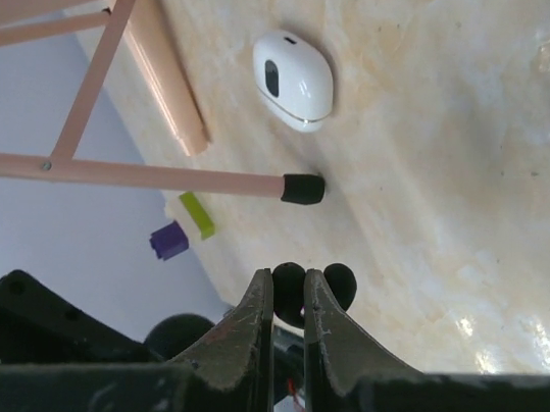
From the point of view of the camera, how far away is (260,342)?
86mm

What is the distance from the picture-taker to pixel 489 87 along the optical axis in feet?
0.476

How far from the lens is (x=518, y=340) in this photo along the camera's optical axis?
0.624 ft

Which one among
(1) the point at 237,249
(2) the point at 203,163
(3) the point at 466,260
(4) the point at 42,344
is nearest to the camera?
(3) the point at 466,260

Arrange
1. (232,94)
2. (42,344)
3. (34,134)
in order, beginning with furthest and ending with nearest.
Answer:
1. (34,134)
2. (232,94)
3. (42,344)

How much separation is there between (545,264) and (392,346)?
169 mm

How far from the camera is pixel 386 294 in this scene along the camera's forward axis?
279 millimetres

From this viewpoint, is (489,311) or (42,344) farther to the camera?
(42,344)

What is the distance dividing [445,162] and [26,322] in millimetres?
221

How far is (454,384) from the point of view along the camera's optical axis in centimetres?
3.2

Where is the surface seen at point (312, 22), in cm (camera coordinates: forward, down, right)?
(21.3, -8.8, 1.8)

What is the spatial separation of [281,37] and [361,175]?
83 mm

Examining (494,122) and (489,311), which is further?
(489,311)

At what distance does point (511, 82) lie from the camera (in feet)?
0.450

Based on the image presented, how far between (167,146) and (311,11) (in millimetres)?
442

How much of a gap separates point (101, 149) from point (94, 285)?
26.0 centimetres

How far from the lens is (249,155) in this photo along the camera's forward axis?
368 millimetres

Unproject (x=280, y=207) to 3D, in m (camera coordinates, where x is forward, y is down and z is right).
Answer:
(0.366, 0.001, 0.005)

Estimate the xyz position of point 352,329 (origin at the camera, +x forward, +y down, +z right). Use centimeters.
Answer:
(9.0, 2.6, 1.6)

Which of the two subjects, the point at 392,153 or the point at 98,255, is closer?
the point at 392,153

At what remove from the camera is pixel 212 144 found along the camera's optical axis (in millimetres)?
441

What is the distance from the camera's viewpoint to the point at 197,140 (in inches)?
16.88

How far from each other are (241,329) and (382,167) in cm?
15.0
